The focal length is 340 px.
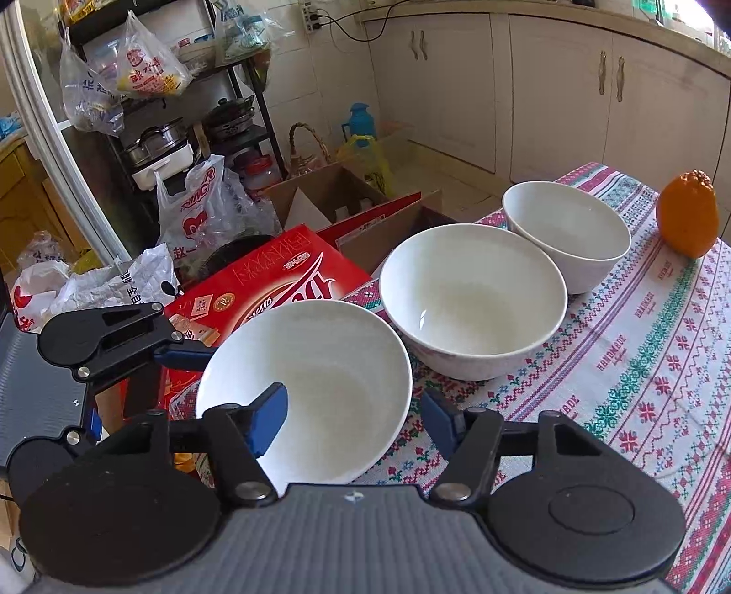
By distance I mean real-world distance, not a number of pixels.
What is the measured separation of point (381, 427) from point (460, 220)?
4.026ft

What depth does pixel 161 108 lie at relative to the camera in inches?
42.45

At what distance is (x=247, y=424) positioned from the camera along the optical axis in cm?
10.2

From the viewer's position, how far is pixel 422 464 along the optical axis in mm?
174

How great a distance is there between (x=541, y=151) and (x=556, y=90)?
0.817ft

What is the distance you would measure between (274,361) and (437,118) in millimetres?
1503

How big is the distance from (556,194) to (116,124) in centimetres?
115.3

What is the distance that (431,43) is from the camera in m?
1.036

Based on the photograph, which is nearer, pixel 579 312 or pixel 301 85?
pixel 579 312

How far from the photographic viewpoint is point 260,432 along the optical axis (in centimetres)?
10.6

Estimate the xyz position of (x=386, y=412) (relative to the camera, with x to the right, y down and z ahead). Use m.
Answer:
(0.015, 0.048, 0.160)

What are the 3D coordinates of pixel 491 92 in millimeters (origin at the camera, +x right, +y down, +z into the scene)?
(504, -820, 984)

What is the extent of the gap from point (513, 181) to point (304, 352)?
1294mm

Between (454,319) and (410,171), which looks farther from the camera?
(410,171)

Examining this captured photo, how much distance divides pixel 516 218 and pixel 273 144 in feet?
3.817

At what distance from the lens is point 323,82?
1369 millimetres

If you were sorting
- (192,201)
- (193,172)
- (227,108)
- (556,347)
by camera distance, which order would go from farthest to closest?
(227,108)
(192,201)
(193,172)
(556,347)

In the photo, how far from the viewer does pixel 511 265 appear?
0.212m

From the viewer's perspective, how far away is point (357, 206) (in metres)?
1.012

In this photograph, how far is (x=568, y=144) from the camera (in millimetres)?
852

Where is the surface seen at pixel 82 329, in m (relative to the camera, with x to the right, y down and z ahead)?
(-0.159, 0.009, 0.151)

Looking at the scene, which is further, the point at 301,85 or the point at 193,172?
the point at 301,85

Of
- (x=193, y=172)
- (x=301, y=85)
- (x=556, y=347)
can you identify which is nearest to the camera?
(x=556, y=347)
